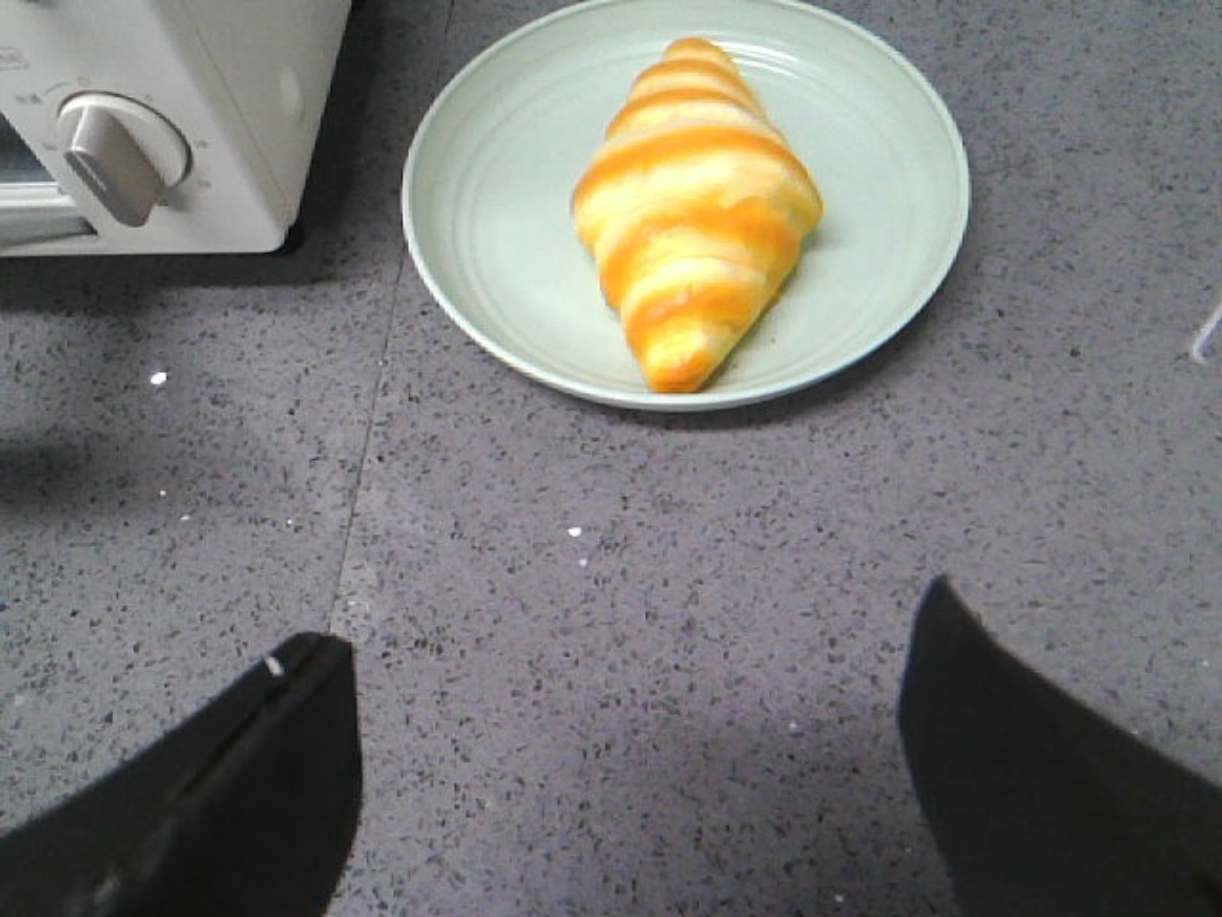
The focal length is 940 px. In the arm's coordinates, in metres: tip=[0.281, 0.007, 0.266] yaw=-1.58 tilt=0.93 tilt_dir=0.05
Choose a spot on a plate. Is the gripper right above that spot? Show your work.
Plate: pixel (506, 138)
Spot straight below the gripper: (675, 876)
Error right in the image ≈ -0.052 m
Error up in the image ≈ 0.264 m
Image right, in the arm's axes = (cos(yaw), sin(yaw)) = (cos(-1.58), sin(-1.58)) = (-0.009, -1.000)
Image up, in the arm's axes = (-sin(yaw), cos(yaw)) = (1.000, -0.009)
Move = error right * image right + error up * image up = -0.052 * (-0.009, -1.000) + 0.264 * (1.000, -0.009) = (0.264, 0.050) m
Target = tip + move = (0.281, 0.007) + (0.264, 0.050) = (0.545, 0.057) m
Distance to move = sqrt(0.264^2 + 0.050^2) = 0.269 m
Lined up (within 0.02 m)? 0.269 >= 0.02, so no
